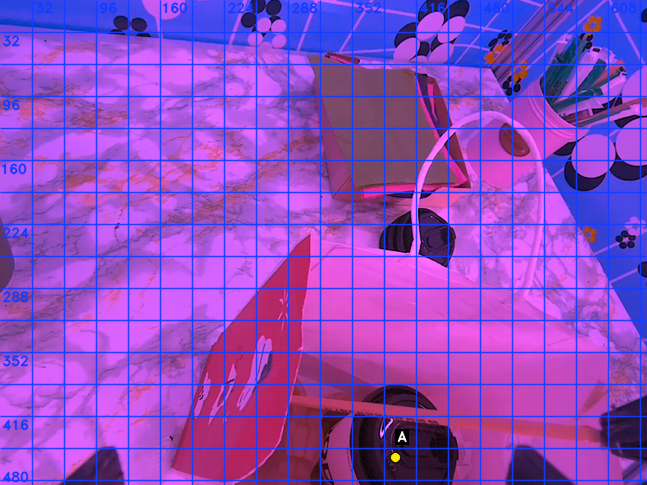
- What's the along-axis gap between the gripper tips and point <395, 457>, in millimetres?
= 130
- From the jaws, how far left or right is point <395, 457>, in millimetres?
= 64 right
